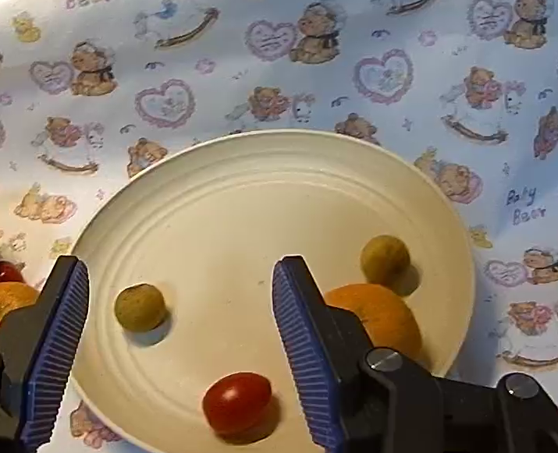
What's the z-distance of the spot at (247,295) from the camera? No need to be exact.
That's 23 centimetres.
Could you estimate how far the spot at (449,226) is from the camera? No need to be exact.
About 22 centimetres from the camera.
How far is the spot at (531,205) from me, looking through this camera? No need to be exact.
Estimated at 29 centimetres.
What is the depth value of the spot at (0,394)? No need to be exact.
7 centimetres, roughly.
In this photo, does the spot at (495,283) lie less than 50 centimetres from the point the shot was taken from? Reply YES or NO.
YES
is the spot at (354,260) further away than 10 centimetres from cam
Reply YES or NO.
YES
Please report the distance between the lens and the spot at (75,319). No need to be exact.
The depth is 10 centimetres.
